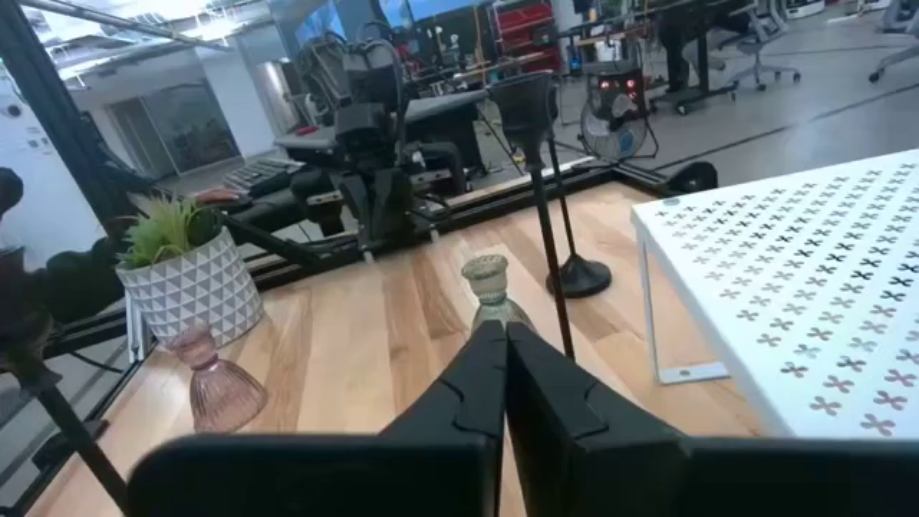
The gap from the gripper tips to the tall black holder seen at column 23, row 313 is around 15.2 cm.
